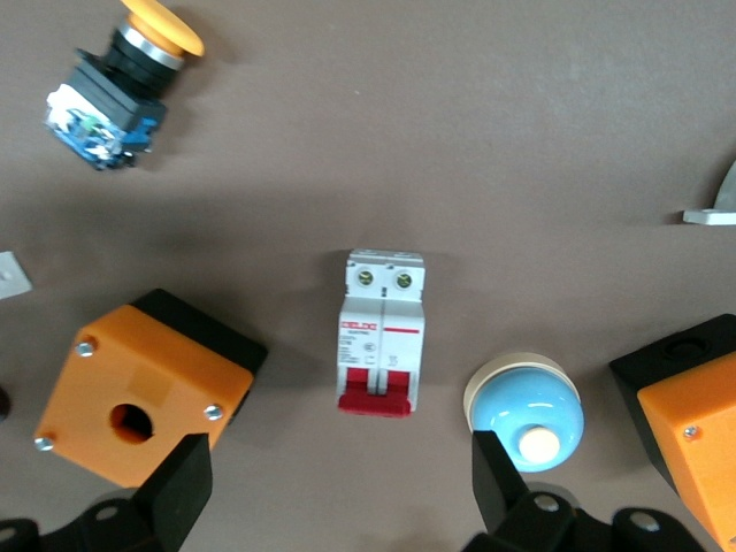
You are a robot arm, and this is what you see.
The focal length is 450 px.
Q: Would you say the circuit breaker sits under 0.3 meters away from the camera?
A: yes
